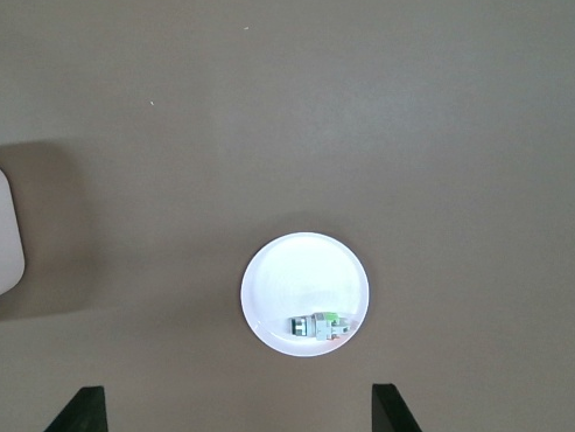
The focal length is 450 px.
Measured from the camera, the spot at column 128, row 319 is 66.9 cm away.
The spot at column 510, row 291 sits 67.1 cm from the camera.
The spot at column 479, row 396 lies at a distance from the spot at column 116, row 18 of about 76.9 cm.
